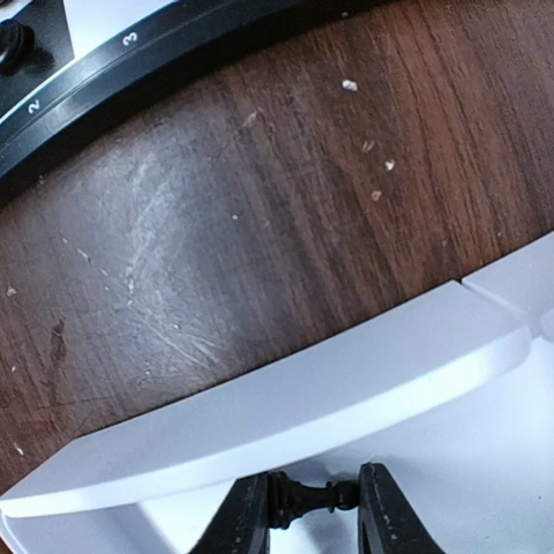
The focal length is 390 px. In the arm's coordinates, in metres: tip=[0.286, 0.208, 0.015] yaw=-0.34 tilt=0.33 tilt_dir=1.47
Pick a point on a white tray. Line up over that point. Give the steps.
White tray: pixel (314, 403)
Where the gripper would land: (314, 483)
Offset right in the image ≈ 0.002 m
Offset up in the image ≈ 0.038 m
Image right, in the arm's axes = (cos(yaw), sin(yaw)) = (cos(-0.34), sin(-0.34)) = (0.943, -0.333)
Image up, in the arm's axes = (-sin(yaw), cos(yaw)) = (0.333, 0.943)
Move = offset right × image right + offset up × image up = 0.002 × (0.943, -0.333) + 0.038 × (0.333, 0.943) = (0.015, 0.035) m
Goal = tip + move = (0.286, 0.208) + (0.015, 0.035) = (0.301, 0.243) m
Distance to move = √(0.015² + 0.035²) = 0.038 m
Lined up before moving (within 0.02 m)? 0.038 ≥ 0.02, so no
